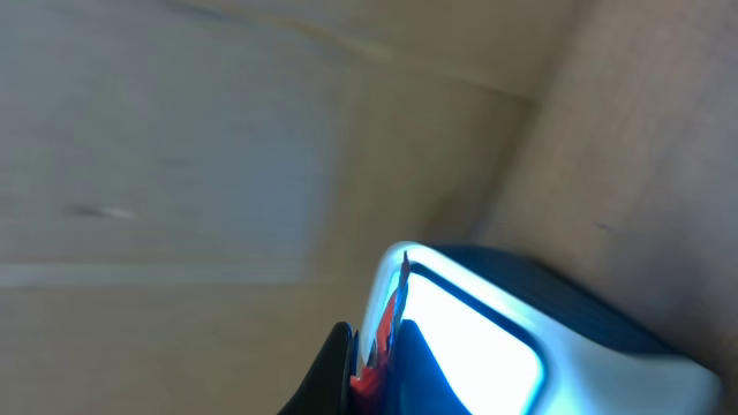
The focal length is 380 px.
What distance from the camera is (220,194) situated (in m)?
0.204

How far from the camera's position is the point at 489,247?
26.1cm

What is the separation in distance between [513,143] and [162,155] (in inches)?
8.26

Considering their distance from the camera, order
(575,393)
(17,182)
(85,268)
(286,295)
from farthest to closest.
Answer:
1. (286,295)
2. (85,268)
3. (17,182)
4. (575,393)

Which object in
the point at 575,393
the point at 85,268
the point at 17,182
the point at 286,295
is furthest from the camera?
the point at 286,295

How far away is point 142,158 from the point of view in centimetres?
18.0

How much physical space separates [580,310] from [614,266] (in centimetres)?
3.5

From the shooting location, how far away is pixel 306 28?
17.3 cm

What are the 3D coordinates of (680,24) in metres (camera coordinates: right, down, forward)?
(0.142, -0.084, 0.170)

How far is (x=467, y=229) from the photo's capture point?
28.3 cm

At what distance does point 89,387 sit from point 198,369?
67 millimetres

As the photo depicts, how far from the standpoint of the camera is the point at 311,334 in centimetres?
29.1

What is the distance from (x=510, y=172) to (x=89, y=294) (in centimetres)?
26.8

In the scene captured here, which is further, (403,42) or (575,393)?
(403,42)

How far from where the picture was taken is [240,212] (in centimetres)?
21.3

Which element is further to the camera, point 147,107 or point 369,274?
point 369,274

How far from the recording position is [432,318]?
18.9 centimetres

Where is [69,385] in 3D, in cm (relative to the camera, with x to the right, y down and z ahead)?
(-19.4, 11.4, 24.0)

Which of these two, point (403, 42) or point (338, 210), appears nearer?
point (403, 42)

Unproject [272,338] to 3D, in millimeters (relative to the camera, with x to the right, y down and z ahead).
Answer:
(-73, 97, 279)

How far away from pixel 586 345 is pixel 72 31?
0.767ft

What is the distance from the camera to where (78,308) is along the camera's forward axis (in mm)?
212
